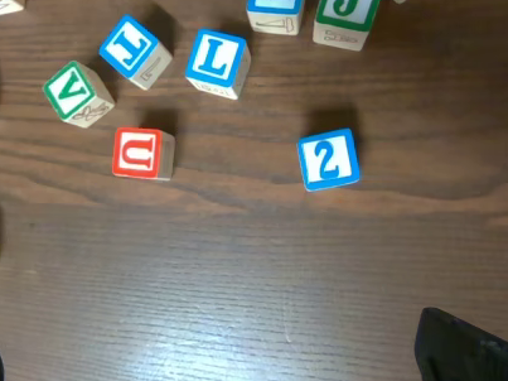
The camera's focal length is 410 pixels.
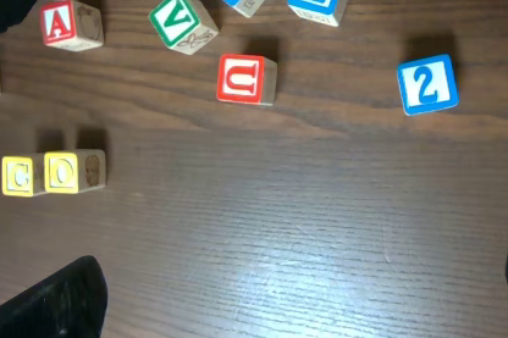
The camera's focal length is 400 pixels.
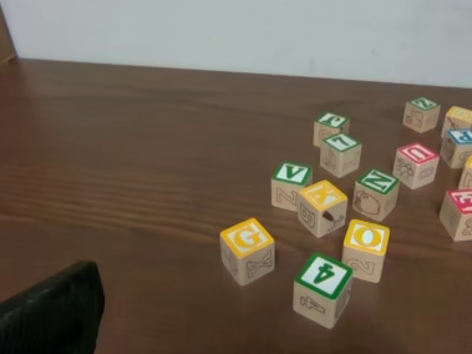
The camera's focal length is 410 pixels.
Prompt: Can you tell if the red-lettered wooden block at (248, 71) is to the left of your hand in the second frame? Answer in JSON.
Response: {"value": true}

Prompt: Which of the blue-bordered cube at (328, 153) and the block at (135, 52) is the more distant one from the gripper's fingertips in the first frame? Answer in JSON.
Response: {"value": "block"}

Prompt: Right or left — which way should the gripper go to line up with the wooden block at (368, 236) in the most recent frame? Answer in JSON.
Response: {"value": "right"}

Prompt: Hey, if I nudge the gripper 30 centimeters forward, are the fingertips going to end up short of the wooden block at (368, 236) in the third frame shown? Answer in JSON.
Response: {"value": false}

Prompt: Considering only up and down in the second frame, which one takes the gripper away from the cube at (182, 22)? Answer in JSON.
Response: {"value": "down"}

